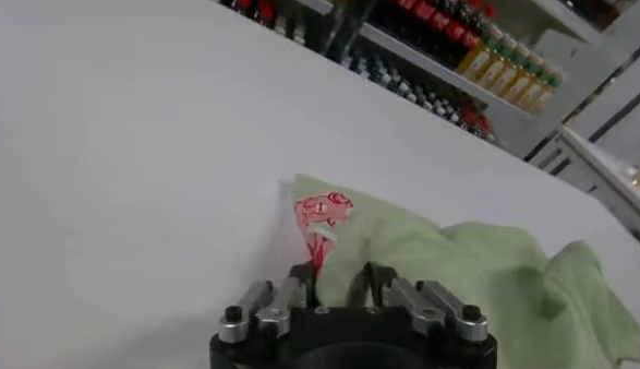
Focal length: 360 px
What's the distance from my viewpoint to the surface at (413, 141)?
About 48.3 centimetres.
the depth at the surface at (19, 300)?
About 14.8 centimetres.
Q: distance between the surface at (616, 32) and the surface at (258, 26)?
About 147.2 centimetres.
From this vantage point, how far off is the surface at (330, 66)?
About 51.9 centimetres.
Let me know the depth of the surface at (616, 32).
About 131.5 centimetres.
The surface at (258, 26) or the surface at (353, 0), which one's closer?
The surface at (258, 26).
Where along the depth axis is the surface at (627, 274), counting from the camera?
About 55.1 centimetres.
